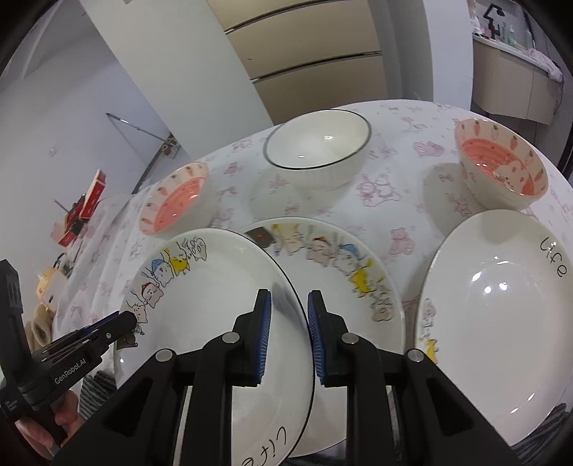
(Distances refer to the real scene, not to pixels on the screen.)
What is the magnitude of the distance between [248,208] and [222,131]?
1464mm

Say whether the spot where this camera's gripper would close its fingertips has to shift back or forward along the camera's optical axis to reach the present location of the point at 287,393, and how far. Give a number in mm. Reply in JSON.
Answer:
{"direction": "back", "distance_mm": 29}

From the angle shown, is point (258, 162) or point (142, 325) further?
point (258, 162)

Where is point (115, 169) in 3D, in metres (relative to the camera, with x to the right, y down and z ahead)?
(-2.050, -0.837, 1.960)

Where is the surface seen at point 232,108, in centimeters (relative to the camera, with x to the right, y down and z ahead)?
(-36.0, -89.2, 128.5)

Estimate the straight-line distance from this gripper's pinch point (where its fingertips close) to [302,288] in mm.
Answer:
57

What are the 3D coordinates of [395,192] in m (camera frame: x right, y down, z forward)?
(0.118, -0.050, 0.211)

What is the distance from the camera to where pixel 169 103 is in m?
1.198

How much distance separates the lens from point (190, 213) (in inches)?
8.90

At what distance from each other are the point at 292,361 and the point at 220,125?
5.408ft

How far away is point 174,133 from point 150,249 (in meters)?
1.560

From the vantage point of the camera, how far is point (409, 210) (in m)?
0.195

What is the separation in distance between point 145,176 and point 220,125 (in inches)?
67.87

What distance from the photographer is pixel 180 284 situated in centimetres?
17.6

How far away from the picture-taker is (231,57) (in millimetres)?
957

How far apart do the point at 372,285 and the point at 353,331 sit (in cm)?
3.7

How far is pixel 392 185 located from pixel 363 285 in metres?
0.127

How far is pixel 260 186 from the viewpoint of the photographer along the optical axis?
288mm

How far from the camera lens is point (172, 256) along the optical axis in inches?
6.90

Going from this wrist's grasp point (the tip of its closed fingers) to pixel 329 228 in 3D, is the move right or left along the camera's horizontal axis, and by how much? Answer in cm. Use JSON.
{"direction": "right", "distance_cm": 3.4}

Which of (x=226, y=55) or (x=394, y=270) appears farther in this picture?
(x=226, y=55)

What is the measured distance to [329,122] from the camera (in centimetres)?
23.7

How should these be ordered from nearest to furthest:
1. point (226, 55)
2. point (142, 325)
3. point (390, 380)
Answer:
point (390, 380), point (142, 325), point (226, 55)

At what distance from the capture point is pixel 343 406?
115 mm

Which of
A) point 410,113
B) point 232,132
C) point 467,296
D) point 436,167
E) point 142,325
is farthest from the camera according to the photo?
point 232,132

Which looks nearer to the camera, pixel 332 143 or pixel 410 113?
pixel 332 143

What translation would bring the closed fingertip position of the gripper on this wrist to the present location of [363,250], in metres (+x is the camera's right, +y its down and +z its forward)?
(0.056, -0.028, 0.025)
